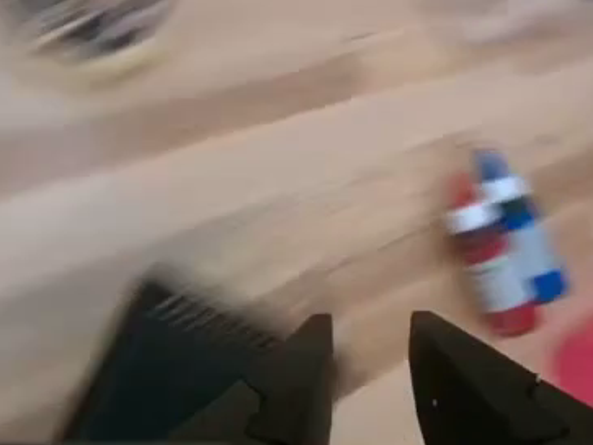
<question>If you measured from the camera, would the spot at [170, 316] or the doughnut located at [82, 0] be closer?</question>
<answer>spot at [170, 316]</answer>
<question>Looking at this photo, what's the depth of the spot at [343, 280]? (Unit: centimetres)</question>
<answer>33.6</answer>
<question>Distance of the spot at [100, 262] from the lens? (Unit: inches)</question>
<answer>11.0</answer>
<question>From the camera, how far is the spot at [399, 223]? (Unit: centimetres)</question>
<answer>36.1</answer>
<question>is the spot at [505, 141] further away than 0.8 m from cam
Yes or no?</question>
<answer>No</answer>
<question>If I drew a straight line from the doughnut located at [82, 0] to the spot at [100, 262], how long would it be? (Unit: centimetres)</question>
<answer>14.3</answer>
